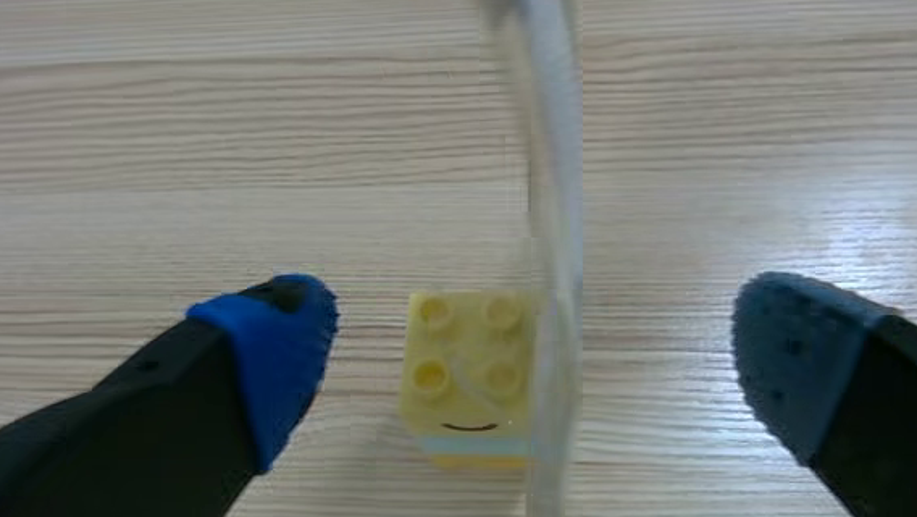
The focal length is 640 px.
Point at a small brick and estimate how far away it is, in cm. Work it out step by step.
Position in the image: (467, 378)
Endpoints: (403, 374), (532, 380)
Span in the image = sqrt((532 - 403)^2 + (380 - 374)^2) = 129 px
Actual span ≈ 3.4 cm
Distance = focal length * actual span / span in the image = 640 * 3.4 / 129 = 16.9 cm
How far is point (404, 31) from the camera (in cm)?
32.2
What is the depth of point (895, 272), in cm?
22.1
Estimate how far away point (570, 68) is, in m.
0.294
